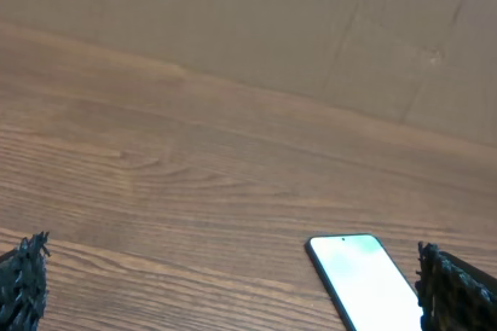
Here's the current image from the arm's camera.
- Teleop question: on the wrist feed, do I drive up or down to aim at the phone? Tell me briefly.
- Down, as the camera sees it.
- depth of the phone
In m, please. No need to be exact. Tell me briefly.
- About 0.32 m from the camera.
- Relative to where the hand is now, is the phone left or right? Tell me briefly.
- Pretty sure it's right.
